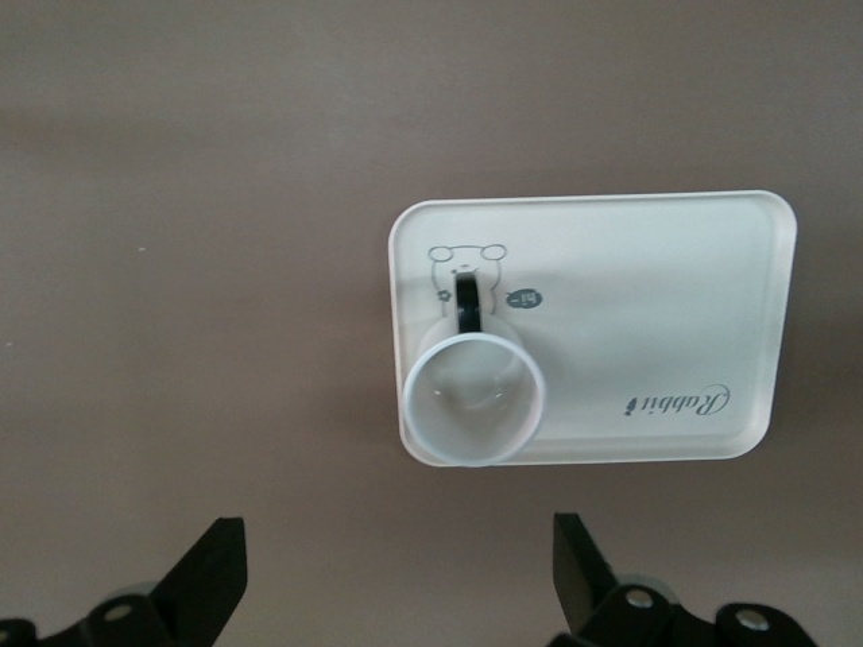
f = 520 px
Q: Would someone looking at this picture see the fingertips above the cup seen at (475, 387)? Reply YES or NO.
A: NO
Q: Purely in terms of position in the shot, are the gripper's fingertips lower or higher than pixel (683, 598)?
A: higher
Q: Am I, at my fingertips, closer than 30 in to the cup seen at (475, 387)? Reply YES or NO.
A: YES
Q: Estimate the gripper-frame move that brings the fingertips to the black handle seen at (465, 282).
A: right 1.3 in, up 3.0 in and forward 9.1 in
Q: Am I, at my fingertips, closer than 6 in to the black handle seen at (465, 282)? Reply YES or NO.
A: NO
